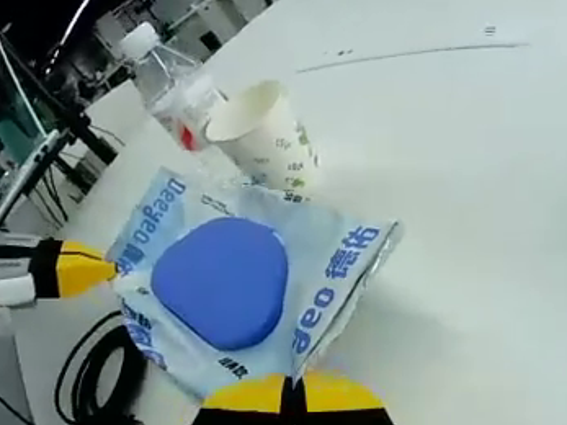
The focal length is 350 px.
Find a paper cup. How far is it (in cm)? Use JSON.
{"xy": [255, 126], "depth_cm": 21.6}
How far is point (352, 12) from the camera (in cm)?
52.4
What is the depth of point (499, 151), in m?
0.198
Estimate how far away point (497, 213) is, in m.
0.174
